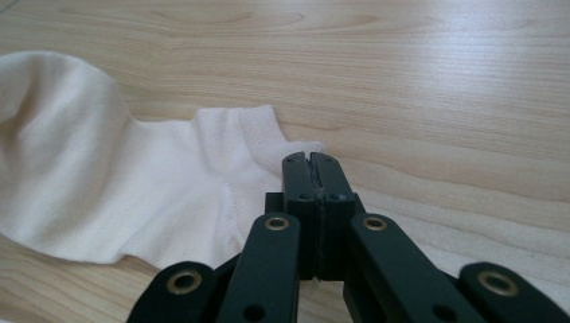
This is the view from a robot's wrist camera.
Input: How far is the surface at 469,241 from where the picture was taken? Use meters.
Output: 0.11 m
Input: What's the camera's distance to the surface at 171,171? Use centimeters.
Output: 14 cm
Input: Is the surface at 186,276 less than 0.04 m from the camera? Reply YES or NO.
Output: NO
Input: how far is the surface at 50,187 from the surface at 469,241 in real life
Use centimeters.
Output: 17 cm
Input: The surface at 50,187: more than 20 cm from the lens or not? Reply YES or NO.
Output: NO
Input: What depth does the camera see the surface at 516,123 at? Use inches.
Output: 5 in
